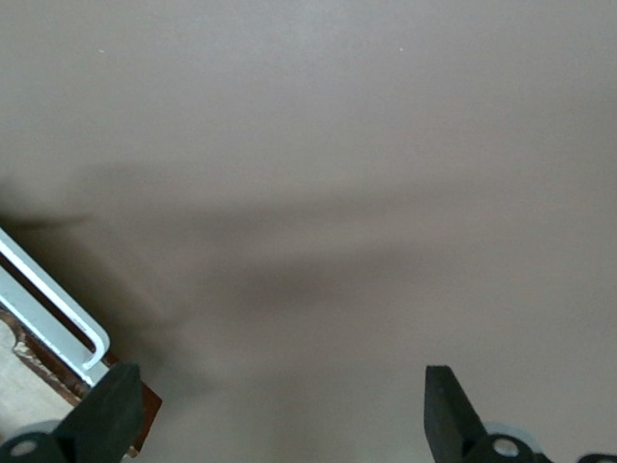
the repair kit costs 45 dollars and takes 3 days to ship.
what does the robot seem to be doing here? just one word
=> reaching
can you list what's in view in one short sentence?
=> there's a white bar handle, a brown and pale object at the left edge, two dark gripper fingers and a plain greyish surface.
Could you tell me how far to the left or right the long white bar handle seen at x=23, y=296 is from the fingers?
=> Left: 26.1 centimetres
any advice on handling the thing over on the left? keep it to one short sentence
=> go gently with it, since its edge looks rough and uneven.
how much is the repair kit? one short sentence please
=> the repair kit costs 45 dollars.
